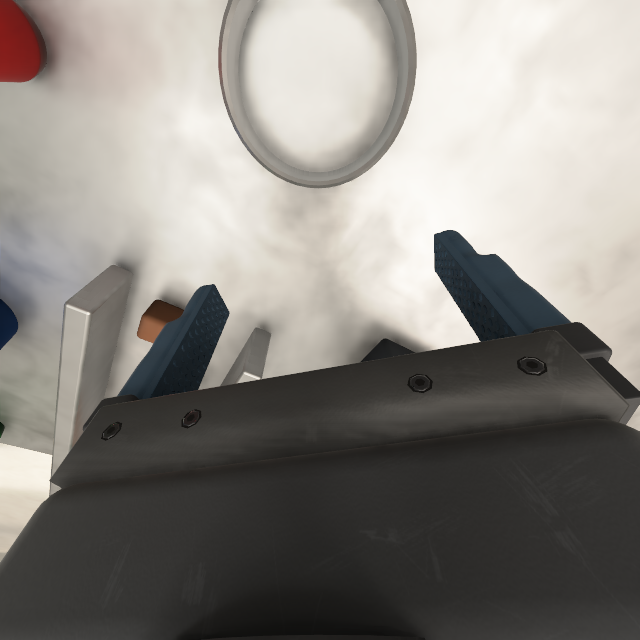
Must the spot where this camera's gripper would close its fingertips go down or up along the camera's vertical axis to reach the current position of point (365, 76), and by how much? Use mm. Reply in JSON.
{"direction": "up", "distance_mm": 118}

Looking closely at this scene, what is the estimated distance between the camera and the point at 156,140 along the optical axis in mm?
192

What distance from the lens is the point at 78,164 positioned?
20.1cm

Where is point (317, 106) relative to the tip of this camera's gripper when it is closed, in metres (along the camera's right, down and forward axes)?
(-0.003, -0.107, 0.026)

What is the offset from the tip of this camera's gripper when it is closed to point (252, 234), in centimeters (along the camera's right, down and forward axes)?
(-5.4, -4.5, 8.0)

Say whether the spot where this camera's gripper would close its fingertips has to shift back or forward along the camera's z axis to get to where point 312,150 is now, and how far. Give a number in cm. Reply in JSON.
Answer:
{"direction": "forward", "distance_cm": 4.1}

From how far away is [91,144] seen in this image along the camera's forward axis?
0.636ft

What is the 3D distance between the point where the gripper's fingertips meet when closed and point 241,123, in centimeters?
10.0

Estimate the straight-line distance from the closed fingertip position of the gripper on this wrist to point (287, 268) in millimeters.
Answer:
104

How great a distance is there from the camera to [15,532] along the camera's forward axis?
11.021 ft

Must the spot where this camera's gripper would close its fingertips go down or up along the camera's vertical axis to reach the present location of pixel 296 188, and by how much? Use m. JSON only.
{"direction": "up", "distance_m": 0.072}

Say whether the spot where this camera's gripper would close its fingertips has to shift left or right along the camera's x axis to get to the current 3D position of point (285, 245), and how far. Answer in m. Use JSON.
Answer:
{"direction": "left", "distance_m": 0.029}

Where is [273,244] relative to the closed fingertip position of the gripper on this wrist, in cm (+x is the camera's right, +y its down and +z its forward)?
(-3.9, -3.8, 8.4)

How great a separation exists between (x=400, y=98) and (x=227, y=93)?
0.093 m

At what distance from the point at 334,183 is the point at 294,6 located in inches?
3.40

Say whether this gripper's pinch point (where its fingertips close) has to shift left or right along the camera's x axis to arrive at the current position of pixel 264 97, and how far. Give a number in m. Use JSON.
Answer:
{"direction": "left", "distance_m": 0.034}

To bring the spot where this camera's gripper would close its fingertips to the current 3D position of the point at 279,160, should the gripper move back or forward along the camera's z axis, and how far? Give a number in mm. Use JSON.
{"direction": "forward", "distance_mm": 41}

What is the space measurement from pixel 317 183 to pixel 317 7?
83mm

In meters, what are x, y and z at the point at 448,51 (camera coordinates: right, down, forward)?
(0.072, -0.151, 0.165)

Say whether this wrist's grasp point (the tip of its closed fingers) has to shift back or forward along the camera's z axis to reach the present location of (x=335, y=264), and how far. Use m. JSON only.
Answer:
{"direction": "forward", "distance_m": 0.095}
